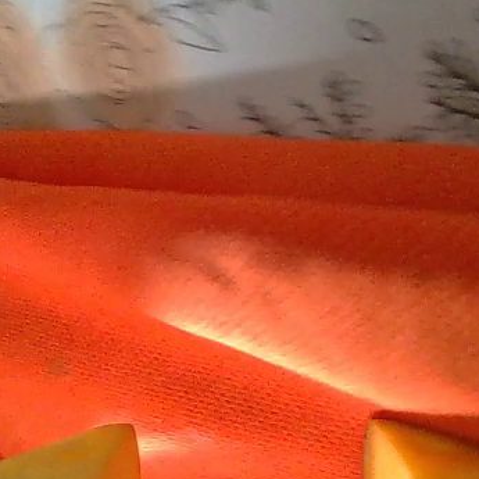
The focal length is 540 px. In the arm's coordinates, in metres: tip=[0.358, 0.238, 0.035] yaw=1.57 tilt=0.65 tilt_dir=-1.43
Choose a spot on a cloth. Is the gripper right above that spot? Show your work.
Cloth: at (270, 325)
Where the gripper would land: (285, 410)
Offset right in the picture ≈ -0.001 m
Offset up in the picture ≈ 0.022 m
Picture right, in the arm's axes = (cos(yaw), sin(yaw)) = (cos(1.57), sin(1.57)) = (0.001, 1.000)
Picture up, in the arm's axes = (-sin(yaw), cos(yaw)) = (-1.000, 0.001)
Move = offset right × picture right + offset up × picture up = -0.001 × (0.001, 1.000) + 0.022 × (-1.000, 0.001) = (-0.022, -0.001) m
Target = tip + move = (0.358, 0.238) + (-0.022, -0.001) = (0.336, 0.237) m
Distance to move = √((-0.022)² + (-0.001)²) = 0.022 m
Lined up (within 0.02 m)? 0.022 ≥ 0.02, so no
